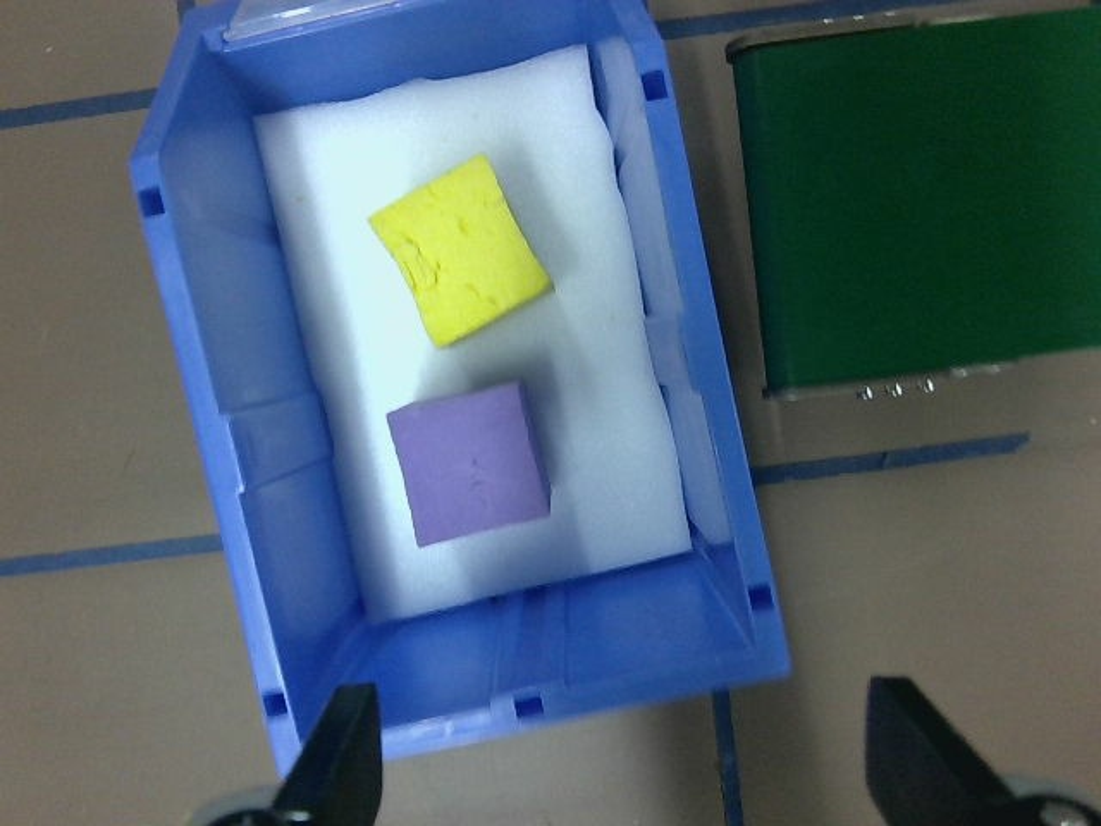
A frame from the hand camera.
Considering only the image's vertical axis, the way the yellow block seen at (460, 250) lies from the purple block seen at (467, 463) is up.
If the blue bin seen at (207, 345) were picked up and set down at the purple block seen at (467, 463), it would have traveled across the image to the right.
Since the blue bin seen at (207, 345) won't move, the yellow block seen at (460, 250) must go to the left in the image to meet it.
